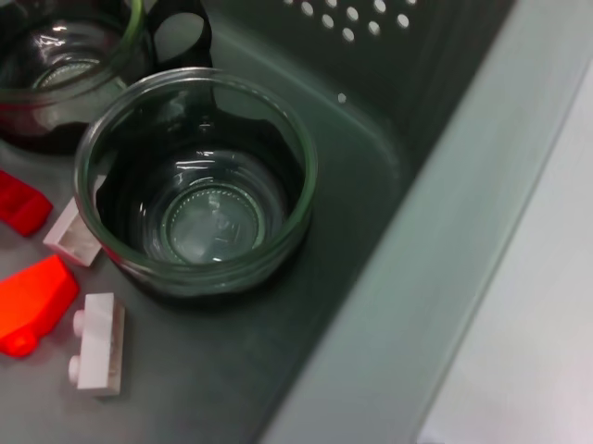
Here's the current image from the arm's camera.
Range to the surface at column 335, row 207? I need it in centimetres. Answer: Roughly 22 centimetres.
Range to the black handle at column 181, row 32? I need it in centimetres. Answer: Roughly 23 centimetres.
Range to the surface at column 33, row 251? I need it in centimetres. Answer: Roughly 21 centimetres.
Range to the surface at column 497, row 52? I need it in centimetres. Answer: Roughly 6 centimetres.
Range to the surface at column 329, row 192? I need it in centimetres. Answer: Roughly 23 centimetres.
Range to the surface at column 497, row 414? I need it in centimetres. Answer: Roughly 20 centimetres.
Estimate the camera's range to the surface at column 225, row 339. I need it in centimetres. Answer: Roughly 20 centimetres.
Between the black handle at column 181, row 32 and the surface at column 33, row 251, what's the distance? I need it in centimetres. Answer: Roughly 10 centimetres.
